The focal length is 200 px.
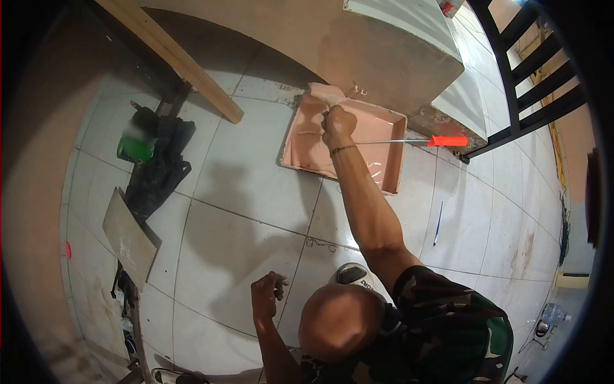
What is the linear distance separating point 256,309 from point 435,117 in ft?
2.396

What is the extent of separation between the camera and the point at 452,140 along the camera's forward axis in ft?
1.611

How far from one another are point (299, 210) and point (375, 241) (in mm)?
312

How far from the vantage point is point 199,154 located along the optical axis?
61.9 centimetres

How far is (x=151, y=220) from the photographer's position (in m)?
0.603

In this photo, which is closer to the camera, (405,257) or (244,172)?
(405,257)

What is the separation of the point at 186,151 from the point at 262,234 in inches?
16.20

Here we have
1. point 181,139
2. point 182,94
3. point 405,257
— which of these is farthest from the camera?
point 182,94

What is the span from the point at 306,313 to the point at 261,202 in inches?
16.09

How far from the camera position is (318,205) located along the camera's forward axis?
59.4cm

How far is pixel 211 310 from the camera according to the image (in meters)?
0.558

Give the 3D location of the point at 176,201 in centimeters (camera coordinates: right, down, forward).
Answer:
(-44.0, 1.2, 60.5)

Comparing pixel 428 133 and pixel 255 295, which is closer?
pixel 255 295

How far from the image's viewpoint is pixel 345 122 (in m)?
0.352

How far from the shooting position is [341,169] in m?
0.347

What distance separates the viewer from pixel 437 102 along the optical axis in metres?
0.431

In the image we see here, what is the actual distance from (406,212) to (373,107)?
14.22 inches

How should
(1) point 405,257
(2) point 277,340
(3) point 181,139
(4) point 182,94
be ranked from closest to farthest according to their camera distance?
(1) point 405,257 → (2) point 277,340 → (3) point 181,139 → (4) point 182,94

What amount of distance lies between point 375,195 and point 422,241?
1.386 feet

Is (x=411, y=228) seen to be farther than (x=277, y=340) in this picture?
Yes

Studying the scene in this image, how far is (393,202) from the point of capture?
0.586 m

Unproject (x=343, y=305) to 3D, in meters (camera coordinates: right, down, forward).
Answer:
(0.056, 0.135, 0.218)

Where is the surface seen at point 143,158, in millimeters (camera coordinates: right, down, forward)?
(-606, -153, 575)
